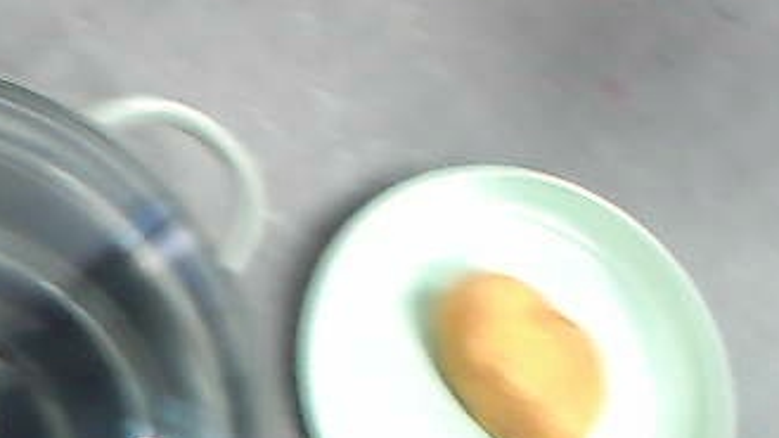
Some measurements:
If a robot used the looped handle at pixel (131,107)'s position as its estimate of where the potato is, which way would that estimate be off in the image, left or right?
Left.
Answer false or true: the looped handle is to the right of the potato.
False.
